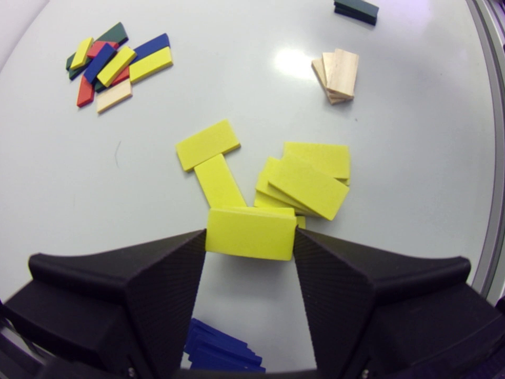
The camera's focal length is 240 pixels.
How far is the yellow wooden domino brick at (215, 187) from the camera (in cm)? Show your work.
Actual size ≈ 2.1 cm
Endpoints: (204, 193), (233, 179)
Apparent size = √((233 - 204)² + (193 - 179)²) = 32 px
Distance from the camera = focal length · actual size / apparent size = 240 · 2.1 / 32 = 15.8 cm
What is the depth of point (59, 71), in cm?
22.0
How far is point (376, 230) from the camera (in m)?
0.137
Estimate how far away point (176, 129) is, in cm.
17.1
